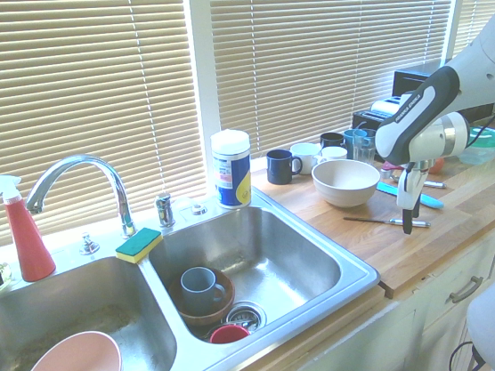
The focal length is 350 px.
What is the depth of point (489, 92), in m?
0.51
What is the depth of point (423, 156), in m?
0.69
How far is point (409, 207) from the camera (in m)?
0.78
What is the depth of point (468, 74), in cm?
51.7
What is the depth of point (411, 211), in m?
0.82
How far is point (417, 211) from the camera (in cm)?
91.7
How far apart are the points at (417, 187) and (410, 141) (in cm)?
19.7
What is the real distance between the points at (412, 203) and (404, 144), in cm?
18.5
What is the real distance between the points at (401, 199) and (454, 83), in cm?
33.1
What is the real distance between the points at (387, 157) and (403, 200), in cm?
14.7
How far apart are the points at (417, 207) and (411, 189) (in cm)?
18.1
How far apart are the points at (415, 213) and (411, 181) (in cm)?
19.9
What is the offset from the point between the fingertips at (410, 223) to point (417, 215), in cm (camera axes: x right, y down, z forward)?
3.0, -1.7, 2.3
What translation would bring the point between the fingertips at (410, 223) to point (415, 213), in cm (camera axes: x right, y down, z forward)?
2.4, -2.3, 2.5
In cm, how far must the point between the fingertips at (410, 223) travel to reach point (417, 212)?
4.3
